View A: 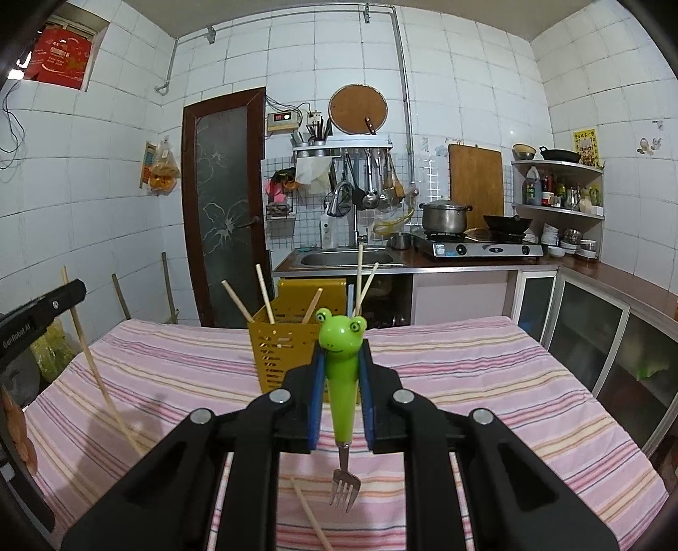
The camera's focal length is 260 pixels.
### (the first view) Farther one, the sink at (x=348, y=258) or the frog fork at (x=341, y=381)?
The sink

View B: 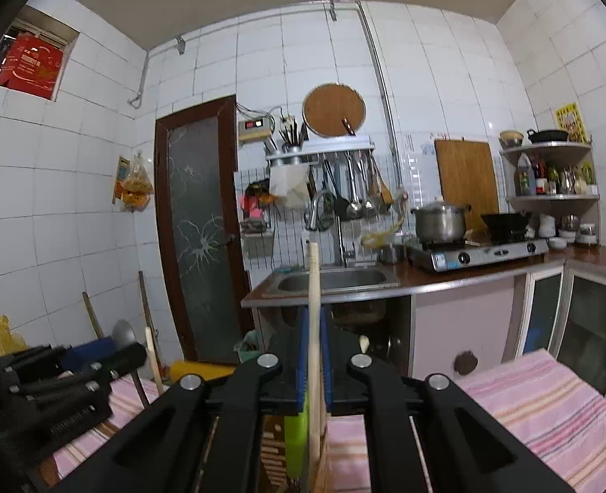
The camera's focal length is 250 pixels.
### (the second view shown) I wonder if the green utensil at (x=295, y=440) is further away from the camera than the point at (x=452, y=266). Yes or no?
No

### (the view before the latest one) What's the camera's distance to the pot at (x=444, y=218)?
~4.0 ft

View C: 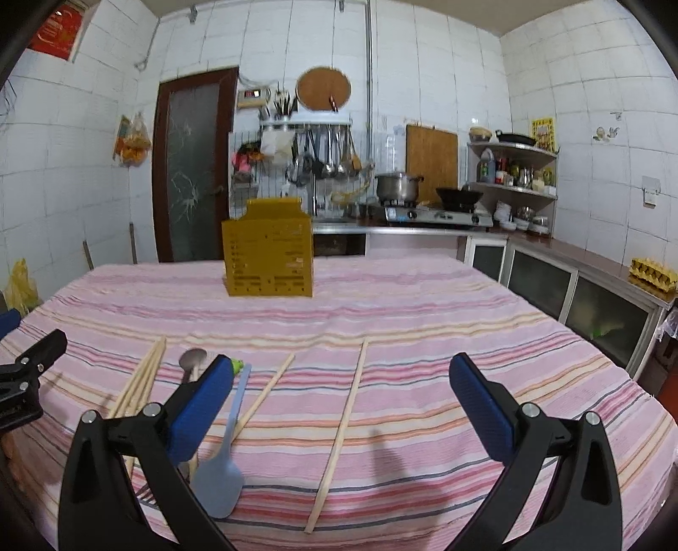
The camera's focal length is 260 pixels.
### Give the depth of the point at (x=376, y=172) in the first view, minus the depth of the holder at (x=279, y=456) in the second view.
4.3 ft

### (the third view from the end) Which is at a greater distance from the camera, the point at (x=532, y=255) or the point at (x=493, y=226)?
The point at (x=493, y=226)

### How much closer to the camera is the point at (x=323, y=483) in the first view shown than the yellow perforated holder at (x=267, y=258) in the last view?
0.7 ft

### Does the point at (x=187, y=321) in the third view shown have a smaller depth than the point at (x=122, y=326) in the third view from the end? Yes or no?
Yes

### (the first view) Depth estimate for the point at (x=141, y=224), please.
~4.6 ft

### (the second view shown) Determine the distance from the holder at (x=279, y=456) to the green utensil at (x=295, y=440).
~0.2 ft

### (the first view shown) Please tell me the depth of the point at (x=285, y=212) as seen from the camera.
~4.8 ft

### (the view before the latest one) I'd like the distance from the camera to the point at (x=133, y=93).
~4.5 ft

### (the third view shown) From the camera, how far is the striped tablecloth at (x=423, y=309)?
~1.2 ft

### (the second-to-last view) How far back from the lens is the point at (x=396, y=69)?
~4.1 ft

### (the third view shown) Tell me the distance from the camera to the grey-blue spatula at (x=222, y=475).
~0.4 ft

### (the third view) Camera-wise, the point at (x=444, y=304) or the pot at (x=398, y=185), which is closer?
The point at (x=444, y=304)

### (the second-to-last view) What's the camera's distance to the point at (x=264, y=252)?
~4.8 ft

